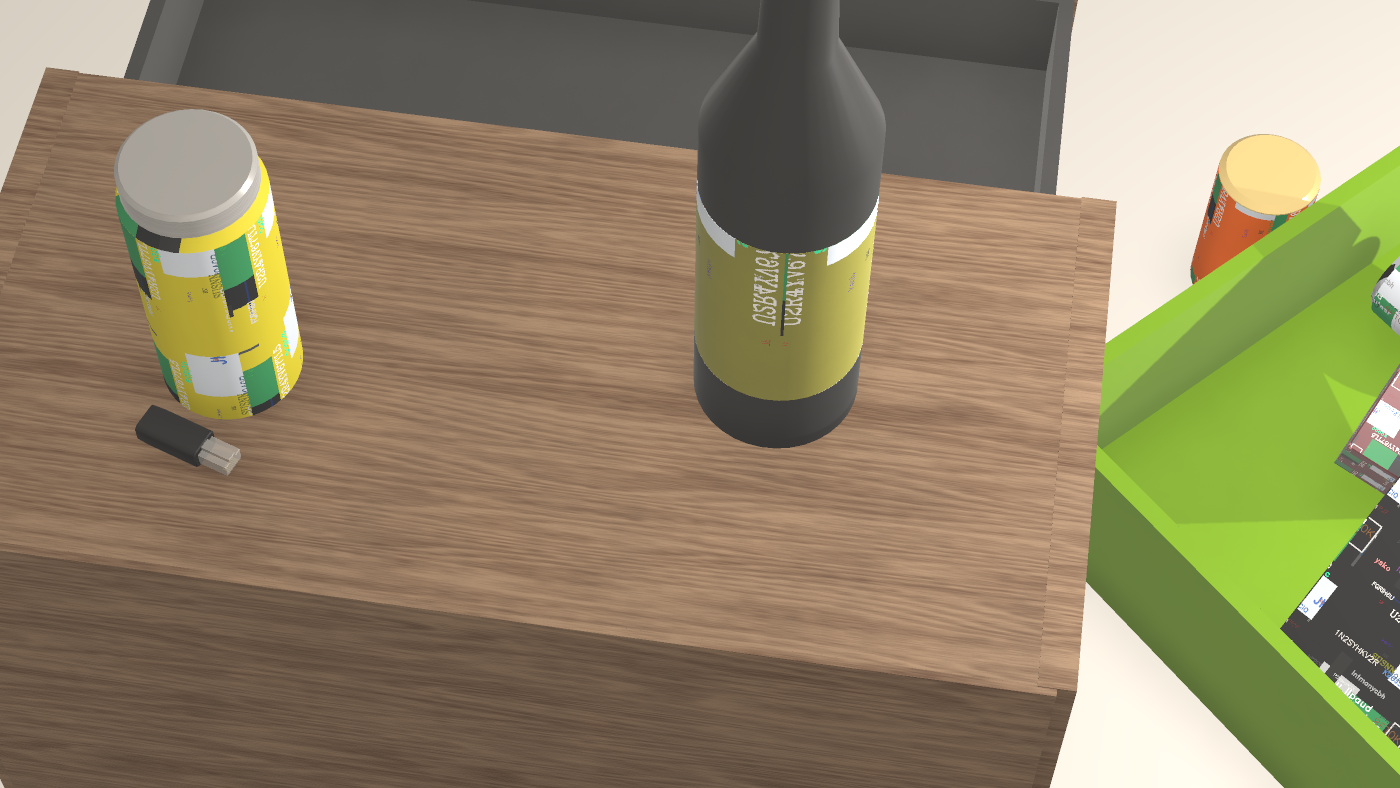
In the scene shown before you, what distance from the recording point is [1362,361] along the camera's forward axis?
71.42 inches

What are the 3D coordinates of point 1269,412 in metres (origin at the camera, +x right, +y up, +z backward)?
(0.377, -0.012, -1.791)

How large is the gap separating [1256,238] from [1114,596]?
25.7 cm

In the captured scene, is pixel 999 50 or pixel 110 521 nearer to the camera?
pixel 110 521

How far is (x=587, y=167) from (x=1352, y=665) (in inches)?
24.62

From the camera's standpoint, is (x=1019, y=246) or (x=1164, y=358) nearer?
(x=1019, y=246)

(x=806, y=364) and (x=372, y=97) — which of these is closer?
(x=806, y=364)

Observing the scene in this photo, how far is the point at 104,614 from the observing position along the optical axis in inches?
48.44

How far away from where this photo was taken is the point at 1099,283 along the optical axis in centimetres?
127.8

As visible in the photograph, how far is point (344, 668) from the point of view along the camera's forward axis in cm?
124.0

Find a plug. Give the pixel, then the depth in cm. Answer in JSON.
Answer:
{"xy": [186, 440], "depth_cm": 121.2}

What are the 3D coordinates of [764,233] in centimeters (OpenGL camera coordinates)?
(2.6, 6.5, -109.2)

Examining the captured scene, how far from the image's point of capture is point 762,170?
1066mm

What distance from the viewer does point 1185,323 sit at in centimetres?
170.9

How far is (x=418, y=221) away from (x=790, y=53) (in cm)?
31.6

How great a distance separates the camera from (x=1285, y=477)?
5.786ft

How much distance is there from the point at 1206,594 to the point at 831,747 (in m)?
0.44

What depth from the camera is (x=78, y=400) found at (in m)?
1.24
